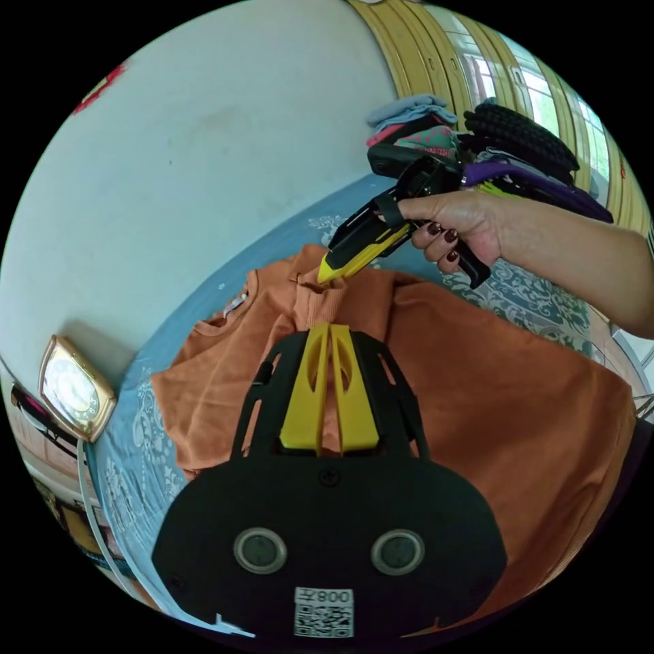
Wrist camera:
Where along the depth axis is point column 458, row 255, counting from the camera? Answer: That's 15.3 cm.
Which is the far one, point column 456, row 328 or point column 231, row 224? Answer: Point column 231, row 224 is the farther one.
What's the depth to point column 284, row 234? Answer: Approximately 63.2 cm.
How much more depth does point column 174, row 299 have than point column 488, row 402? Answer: Looks like 40.7 cm.
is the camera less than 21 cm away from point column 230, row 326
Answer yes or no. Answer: no
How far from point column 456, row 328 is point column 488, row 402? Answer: Just about 11.6 cm.
